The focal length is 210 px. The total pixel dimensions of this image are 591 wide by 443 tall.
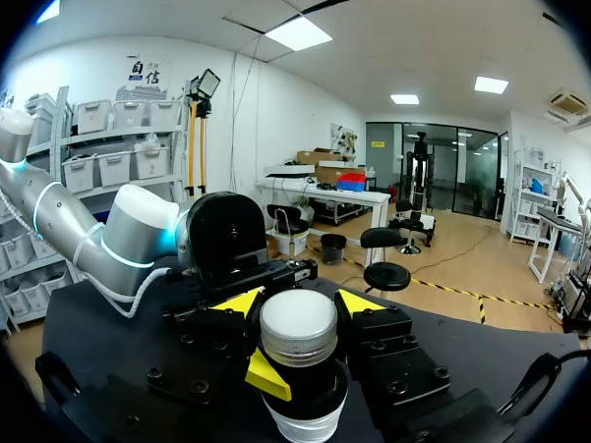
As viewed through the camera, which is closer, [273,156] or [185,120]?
[185,120]

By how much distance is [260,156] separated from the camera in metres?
2.698

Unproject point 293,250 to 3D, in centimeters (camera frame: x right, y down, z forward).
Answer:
(-2.0, 28.6, 200.5)

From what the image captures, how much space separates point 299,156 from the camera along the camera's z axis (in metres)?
3.087

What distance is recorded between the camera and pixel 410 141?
4441mm

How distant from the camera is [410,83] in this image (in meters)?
2.612

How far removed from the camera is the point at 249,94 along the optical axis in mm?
2322

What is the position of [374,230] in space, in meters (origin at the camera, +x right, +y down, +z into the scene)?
(0.525, 0.059, 1.318)

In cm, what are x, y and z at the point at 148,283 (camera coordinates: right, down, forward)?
(-19.1, 8.0, 21.2)

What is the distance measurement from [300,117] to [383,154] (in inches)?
116.89

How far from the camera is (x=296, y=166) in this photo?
7.288 feet

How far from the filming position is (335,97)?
380.9 centimetres

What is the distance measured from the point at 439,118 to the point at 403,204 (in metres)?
3.464

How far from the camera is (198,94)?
1279 mm

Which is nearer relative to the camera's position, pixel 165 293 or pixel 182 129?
pixel 165 293

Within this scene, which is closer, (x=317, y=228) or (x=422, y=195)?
(x=422, y=195)

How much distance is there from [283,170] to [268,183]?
0.220 metres

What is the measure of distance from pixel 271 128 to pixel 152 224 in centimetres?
285.3

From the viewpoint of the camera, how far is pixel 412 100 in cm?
327.9

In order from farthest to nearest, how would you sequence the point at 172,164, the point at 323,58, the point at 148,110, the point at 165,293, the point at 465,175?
the point at 465,175 > the point at 323,58 > the point at 172,164 > the point at 148,110 > the point at 165,293

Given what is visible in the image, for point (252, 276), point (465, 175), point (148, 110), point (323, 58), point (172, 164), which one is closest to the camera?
point (252, 276)

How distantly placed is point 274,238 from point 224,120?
152.3 centimetres

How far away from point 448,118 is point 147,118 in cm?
573.6
